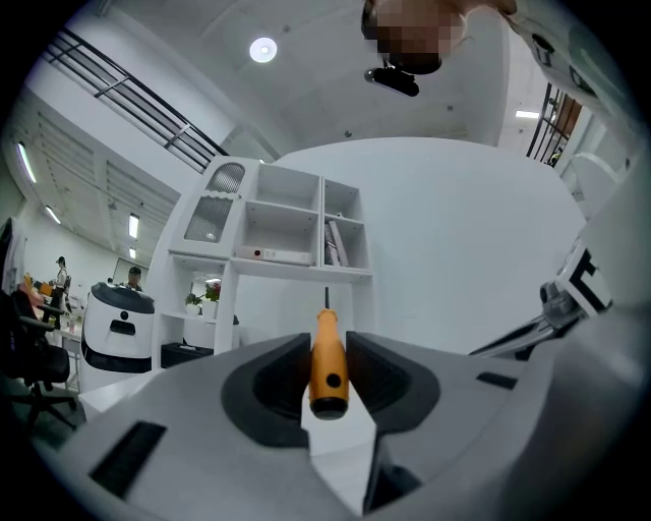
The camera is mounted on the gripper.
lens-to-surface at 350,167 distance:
150 cm
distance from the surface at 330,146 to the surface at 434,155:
139 cm
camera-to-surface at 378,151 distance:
142 cm
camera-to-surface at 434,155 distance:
111 cm
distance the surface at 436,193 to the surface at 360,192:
63 cm
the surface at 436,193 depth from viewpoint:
100 cm
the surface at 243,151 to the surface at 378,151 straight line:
369 cm
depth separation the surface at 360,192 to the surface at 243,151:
221 cm
